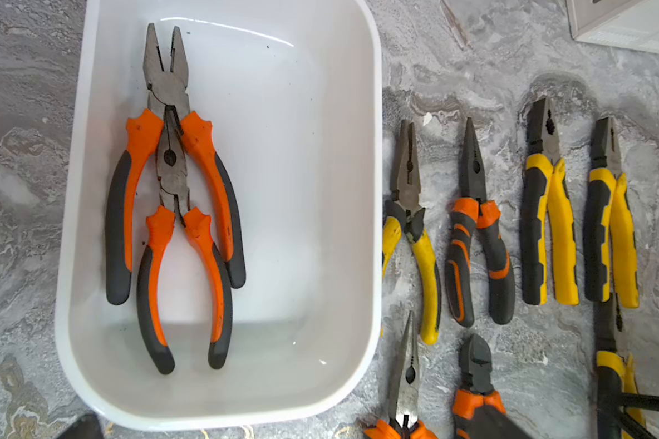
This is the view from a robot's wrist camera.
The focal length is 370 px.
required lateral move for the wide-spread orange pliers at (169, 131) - left
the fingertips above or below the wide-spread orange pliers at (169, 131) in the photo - below
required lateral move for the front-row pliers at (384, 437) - right
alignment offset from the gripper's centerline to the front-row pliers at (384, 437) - right 2.6 inches; down 6.0 inches
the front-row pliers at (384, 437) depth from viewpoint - 10.0 inches
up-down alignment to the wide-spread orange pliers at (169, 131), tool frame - up 0.9 inches
